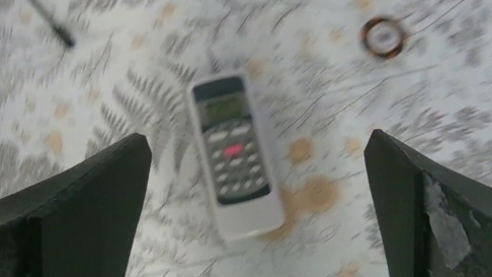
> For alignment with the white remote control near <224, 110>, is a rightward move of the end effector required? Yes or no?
No
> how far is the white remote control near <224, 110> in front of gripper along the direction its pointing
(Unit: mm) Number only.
137
